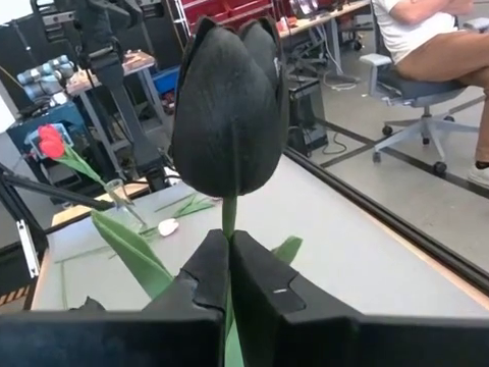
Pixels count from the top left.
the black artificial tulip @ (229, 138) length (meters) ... 0.047
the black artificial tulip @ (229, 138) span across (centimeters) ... 3.2
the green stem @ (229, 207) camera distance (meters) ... 0.105
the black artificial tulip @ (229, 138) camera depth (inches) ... 3.5
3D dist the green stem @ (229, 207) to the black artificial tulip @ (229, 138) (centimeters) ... 2.5
